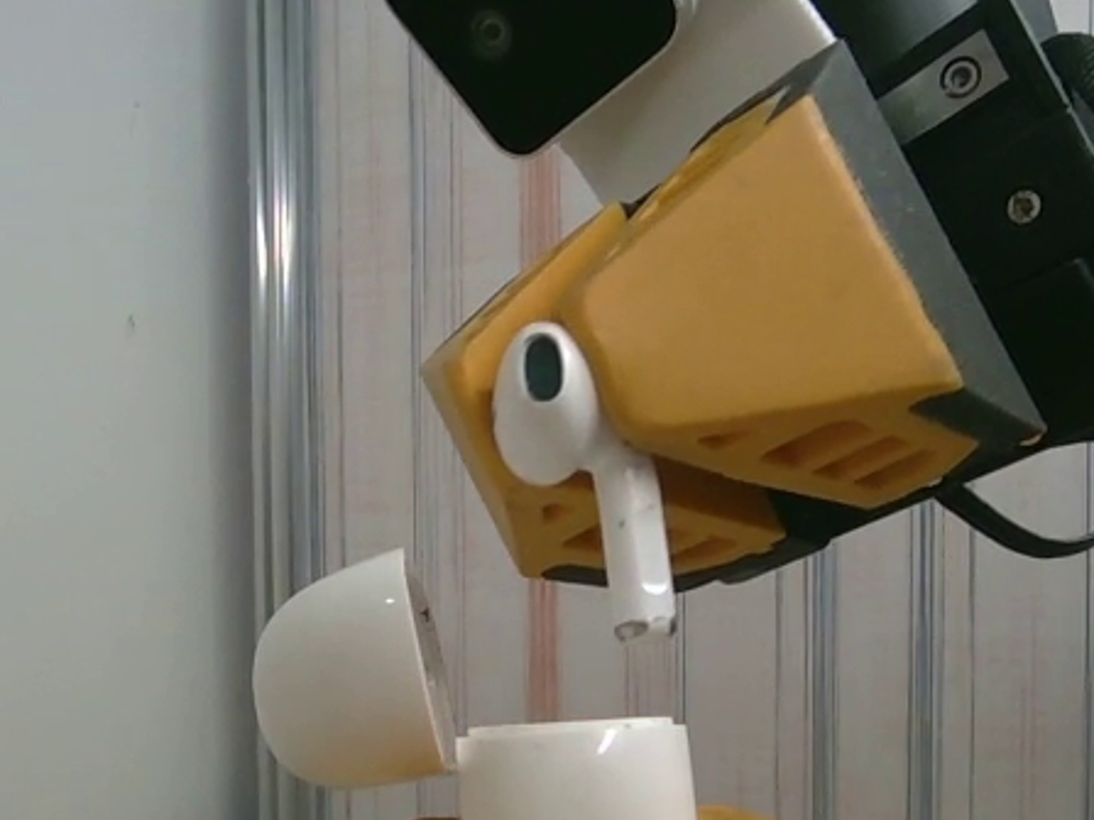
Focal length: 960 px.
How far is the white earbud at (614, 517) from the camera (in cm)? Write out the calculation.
Actual span ≈ 3.0 cm
Opposite edges: (506, 351), (674, 609)
Span in pixels = √((674 − 506)² + (609 − 351)²) = 308 px
Distance = focal length × actual span / span in pixels = 960 × 3.0 / 308 = 9.4 cm
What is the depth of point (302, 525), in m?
0.875
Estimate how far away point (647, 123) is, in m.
0.177
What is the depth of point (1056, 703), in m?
0.660
